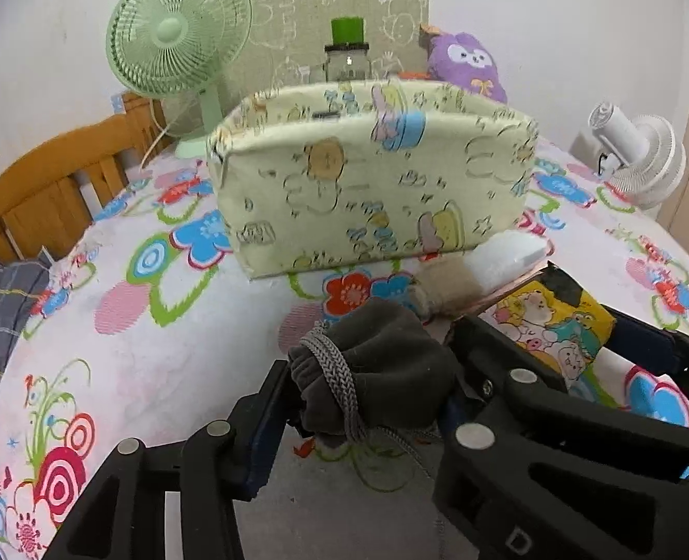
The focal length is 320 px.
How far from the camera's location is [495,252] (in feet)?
0.56

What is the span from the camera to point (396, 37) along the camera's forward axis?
19.18 inches

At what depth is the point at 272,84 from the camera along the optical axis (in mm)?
531

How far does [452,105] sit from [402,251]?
159 mm

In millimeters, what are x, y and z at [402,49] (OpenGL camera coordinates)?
(109, 460, -505)

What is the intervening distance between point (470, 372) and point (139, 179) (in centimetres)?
51.2

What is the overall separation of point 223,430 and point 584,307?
14.4 centimetres

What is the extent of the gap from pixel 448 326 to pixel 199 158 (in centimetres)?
43.8

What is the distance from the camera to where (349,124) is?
142mm

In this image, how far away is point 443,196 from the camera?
17.7 cm

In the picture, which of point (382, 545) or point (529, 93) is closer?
point (382, 545)

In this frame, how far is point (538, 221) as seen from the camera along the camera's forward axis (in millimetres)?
238

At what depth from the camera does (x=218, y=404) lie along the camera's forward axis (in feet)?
0.46

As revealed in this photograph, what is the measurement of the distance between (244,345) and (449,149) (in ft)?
0.51

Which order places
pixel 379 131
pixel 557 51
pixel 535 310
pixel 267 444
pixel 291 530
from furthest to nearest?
1. pixel 557 51
2. pixel 379 131
3. pixel 535 310
4. pixel 291 530
5. pixel 267 444

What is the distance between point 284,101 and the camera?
0.25 m

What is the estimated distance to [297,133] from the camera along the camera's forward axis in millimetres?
141

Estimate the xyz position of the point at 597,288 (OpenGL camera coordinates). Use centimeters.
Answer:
(18.1, -0.5, -17.5)

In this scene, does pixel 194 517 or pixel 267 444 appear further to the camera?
pixel 267 444

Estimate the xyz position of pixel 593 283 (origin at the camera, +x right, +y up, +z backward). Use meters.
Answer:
(0.180, -0.002, -0.180)

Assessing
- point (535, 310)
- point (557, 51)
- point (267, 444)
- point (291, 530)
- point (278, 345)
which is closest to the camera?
point (267, 444)

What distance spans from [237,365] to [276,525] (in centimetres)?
8.5

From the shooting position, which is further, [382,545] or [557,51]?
[557,51]
